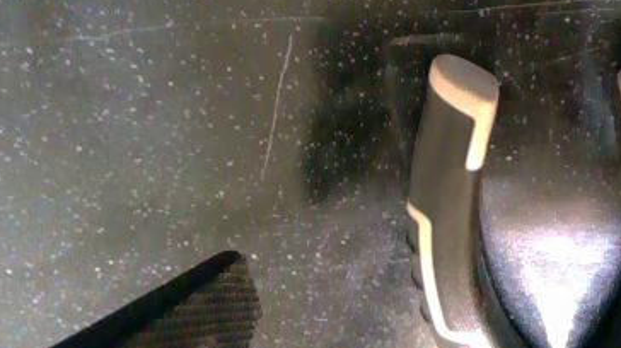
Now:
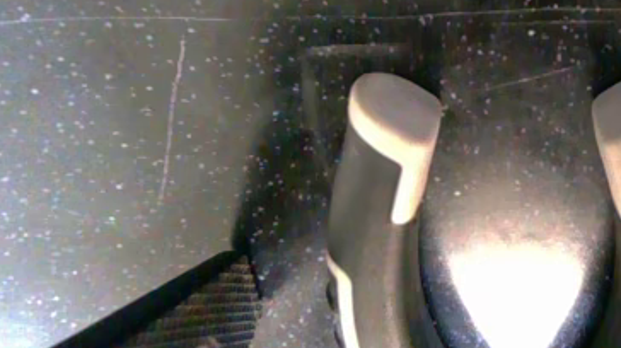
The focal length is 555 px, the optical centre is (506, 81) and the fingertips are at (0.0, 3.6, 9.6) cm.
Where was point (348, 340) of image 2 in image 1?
[426, 278]
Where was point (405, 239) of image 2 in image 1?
[475, 186]
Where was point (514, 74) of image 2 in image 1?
[554, 54]
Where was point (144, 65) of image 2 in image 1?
[258, 58]
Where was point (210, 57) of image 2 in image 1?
[312, 49]
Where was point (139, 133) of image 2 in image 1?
[250, 116]
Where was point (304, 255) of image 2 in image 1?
[380, 219]
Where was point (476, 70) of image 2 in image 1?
[524, 52]
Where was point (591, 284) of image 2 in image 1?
out of view
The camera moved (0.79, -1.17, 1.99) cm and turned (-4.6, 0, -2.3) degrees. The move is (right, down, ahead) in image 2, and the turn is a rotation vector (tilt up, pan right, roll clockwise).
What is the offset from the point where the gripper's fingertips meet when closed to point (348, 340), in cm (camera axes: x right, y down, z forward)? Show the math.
In image 1: (426, 278)
Lens distortion: small
Corrected for the turn = (426, 278) rotated by (4.6, 0, 2.3) degrees = (421, 226)
Disparity in y = 226 - 340 = -114 px
Pixels from centre = 226 - 81 = 145 px
Depth = (focal length * move down - pixels from centre * move ahead) / disparity = (555 * (-1.17) - 145 * 1.99) / (-114) = (-649.35 - 288.55) / (-114) = -937.9 / (-114) = 8.2 cm
Right of the camera = (x - centre x) * depth / focal length = (348 - 506) * 8.2 / 555 = -2.3 cm
Down from the camera = (y - centre y) * depth / focal length = (340 - 81) * 8.2 / 555 = 3.8 cm
Offset = (right, down, depth) - fingertips = (-2.3, 3.8, 8.2) - (0.0, 3.6, 9.6) = (-2.3, 0.2, -1.4) cm
Would closing now pinch that exact spot? maybe
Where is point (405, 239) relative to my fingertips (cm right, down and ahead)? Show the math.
In image 1: (475, 186)
Lens distortion: small
Corrected for the turn = (475, 186) rotated by (4.6, 0, 2.3) degrees = (472, 139)
Disparity in y = 139 - 239 = -100 px
Pixels from centre = 139 - 81 = 58 px
Depth = (focal length * move down - pixels from centre * move ahead) / disparity = (555 * (-1.17) - 58 * 1.99) / (-100) = (-649.35 - 115.42) / (-100) = -764.77 / (-100) = 7.6 cm
Right of the camera = (x - centre x) * depth / focal length = (405 - 506) * 7.6 / 555 = -1.4 cm
Down from the camera = (y - centre y) * depth / focal length = (239 - 81) * 7.6 / 555 = 2.2 cm
Offset = (right, down, depth) - fingertips = (-1.4, 2.2, 7.6) - (0.0, 3.6, 9.6) = (-1.4, -1.4, -2.0) cm
Would closing now pinch that exact spot? no
